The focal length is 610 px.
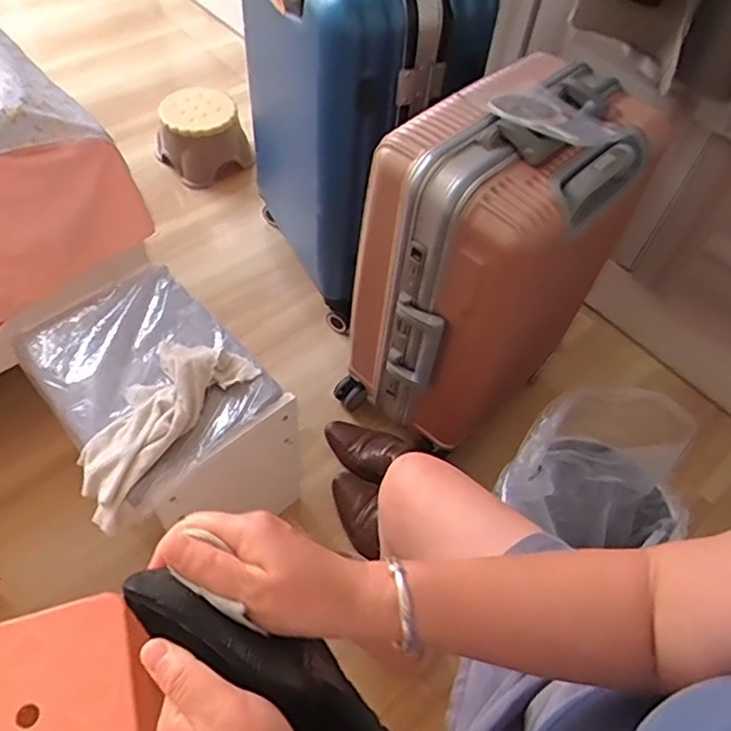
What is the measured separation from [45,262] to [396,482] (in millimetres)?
671

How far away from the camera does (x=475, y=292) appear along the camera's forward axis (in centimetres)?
80.5

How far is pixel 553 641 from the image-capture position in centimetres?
34.7

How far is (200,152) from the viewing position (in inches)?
64.23

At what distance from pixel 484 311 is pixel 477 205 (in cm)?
17.1

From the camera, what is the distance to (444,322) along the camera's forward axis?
33.14 inches

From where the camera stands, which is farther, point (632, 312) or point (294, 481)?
point (632, 312)

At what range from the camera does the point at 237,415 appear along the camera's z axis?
2.588ft

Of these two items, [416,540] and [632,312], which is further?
[632,312]

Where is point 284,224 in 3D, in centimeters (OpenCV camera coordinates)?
(-18.8, -32.7, 142.7)

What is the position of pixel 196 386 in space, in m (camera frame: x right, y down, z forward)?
(-0.217, 0.027, 0.791)

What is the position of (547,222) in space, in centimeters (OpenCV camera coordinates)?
(21.2, -16.7, 71.7)

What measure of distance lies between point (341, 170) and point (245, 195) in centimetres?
67.2

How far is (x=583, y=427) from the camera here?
886mm

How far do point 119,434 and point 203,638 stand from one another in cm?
50.0

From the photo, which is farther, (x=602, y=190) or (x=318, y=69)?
(x=318, y=69)

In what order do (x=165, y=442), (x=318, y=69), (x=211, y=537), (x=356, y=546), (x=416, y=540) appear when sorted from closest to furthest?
(x=211, y=537) < (x=416, y=540) < (x=165, y=442) < (x=318, y=69) < (x=356, y=546)

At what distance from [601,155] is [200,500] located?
0.830 metres

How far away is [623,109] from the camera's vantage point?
0.844m

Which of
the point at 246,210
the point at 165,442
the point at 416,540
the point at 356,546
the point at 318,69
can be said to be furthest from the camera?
the point at 246,210

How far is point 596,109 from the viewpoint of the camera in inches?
31.15

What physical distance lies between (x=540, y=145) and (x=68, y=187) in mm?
677

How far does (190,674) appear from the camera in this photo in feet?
0.962
